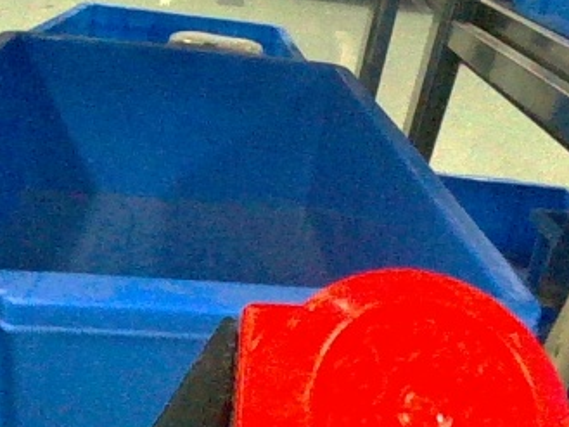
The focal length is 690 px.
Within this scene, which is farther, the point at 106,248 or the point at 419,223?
the point at 106,248

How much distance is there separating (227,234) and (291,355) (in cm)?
65.2

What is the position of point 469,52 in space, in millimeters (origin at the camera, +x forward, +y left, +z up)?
(1001, -271, 237)

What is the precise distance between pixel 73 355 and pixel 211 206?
1.590 ft

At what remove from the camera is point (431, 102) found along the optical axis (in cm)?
115.2

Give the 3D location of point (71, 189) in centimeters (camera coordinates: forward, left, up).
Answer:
(75.3, 23.2, 2.7)

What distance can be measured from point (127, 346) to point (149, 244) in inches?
15.53

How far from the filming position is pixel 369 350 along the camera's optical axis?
0.223 feet

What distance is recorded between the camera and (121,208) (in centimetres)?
73.7

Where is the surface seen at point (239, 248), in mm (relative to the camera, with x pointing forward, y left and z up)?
(698, 45, -34)

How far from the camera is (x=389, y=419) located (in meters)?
0.06

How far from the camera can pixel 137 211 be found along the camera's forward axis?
735 mm

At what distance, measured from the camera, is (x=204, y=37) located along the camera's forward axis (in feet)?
3.27

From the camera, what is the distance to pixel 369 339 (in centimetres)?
6.9

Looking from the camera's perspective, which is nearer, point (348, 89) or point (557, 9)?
point (348, 89)

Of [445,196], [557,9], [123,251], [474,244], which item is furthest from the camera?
[557,9]

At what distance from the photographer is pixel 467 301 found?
2.77 inches

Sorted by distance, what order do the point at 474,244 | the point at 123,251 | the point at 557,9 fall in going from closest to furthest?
1. the point at 474,244
2. the point at 123,251
3. the point at 557,9

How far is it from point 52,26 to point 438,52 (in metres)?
0.59

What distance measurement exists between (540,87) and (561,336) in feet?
1.13

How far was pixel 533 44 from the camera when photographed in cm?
89.0

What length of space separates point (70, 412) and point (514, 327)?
0.27 metres
